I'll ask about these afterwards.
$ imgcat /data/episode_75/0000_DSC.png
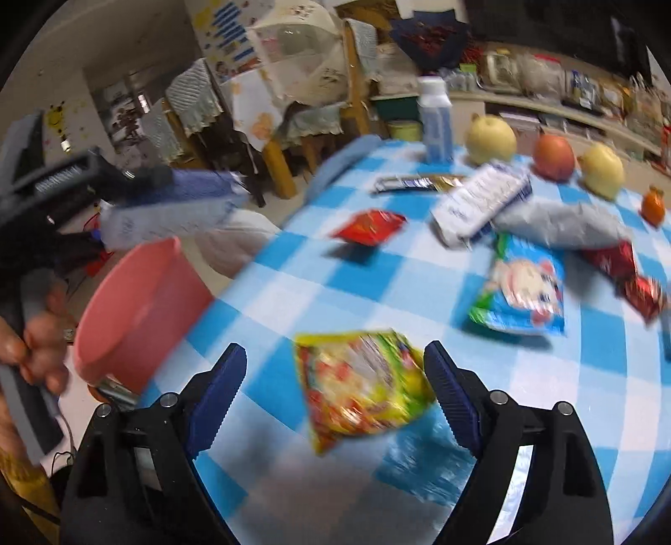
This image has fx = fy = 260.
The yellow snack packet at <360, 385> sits 4.9 inches from the camera.
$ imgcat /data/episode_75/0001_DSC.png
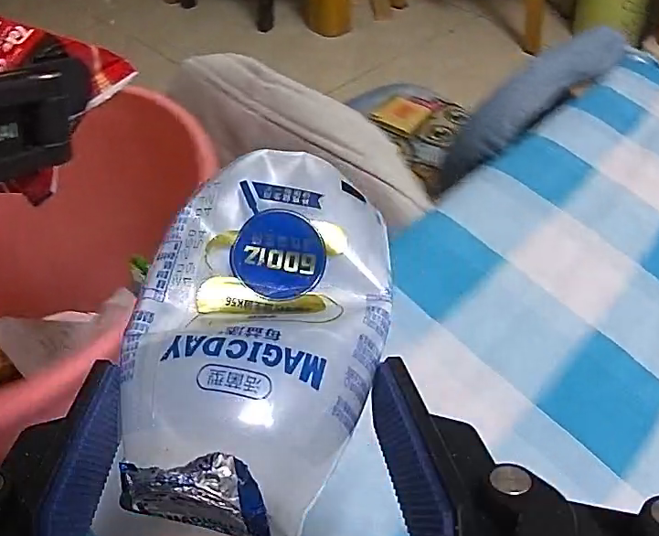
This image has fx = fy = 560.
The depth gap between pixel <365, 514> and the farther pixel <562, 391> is 1.4 inches.
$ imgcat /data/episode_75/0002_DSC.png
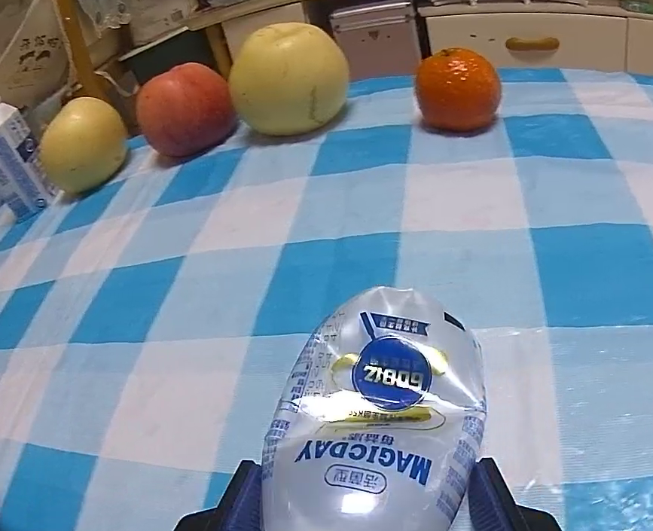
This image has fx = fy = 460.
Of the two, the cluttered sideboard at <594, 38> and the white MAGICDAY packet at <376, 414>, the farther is the cluttered sideboard.
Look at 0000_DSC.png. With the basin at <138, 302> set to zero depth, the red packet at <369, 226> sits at -3.4 inches.
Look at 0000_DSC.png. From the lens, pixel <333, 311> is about 8.1 inches away.
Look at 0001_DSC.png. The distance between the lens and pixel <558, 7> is 57.8 inches.
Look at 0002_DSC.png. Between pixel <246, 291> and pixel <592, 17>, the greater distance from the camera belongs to pixel <592, 17>.
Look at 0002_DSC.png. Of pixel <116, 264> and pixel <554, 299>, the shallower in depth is pixel <554, 299>.
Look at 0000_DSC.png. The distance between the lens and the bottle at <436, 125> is 11.9 inches.
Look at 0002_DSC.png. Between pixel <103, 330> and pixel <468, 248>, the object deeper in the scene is pixel <103, 330>.
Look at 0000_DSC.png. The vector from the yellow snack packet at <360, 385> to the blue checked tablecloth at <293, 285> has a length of 5.2 inches.
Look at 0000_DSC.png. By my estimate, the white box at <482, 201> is 8.6 inches from the camera.
